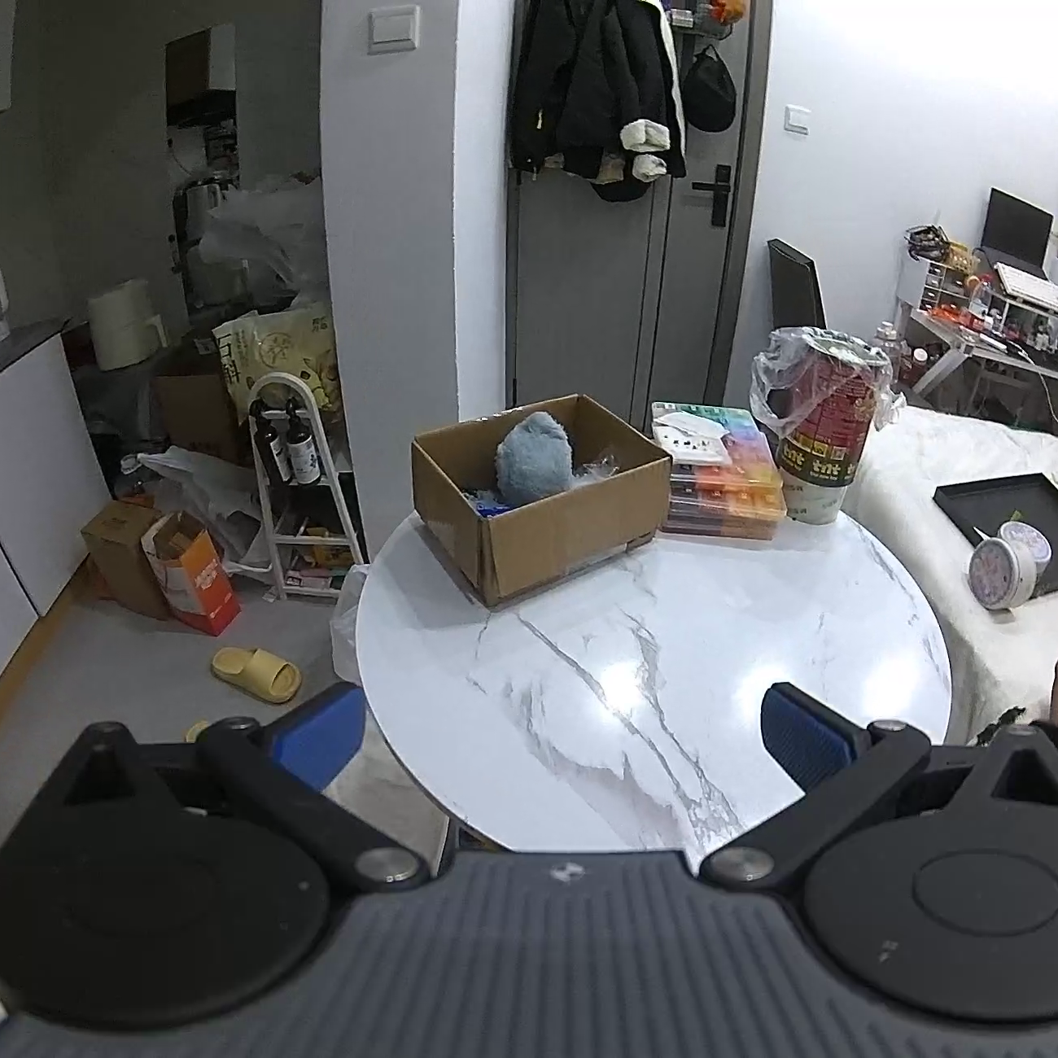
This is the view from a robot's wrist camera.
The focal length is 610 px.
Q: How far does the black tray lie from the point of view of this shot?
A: 1188 millimeters
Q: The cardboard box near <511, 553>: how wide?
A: 229 millimeters
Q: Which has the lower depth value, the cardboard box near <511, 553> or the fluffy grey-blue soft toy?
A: the cardboard box
